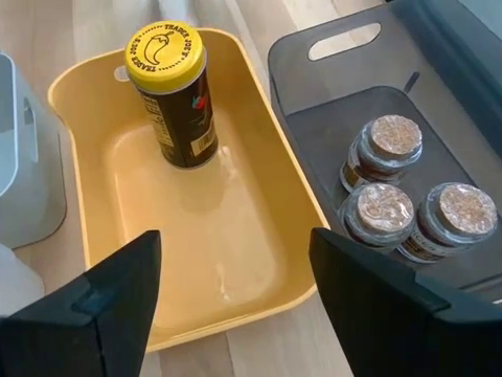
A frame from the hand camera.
Assuming the camera doesn't move, which way should the yellow tray located at (96, 89) be pushed sideways so it sits in the horizontal centre of the image?
=> right
Without touching the camera, which way should the jar be moved sideways so that it's centred horizontally in the frame?
=> right
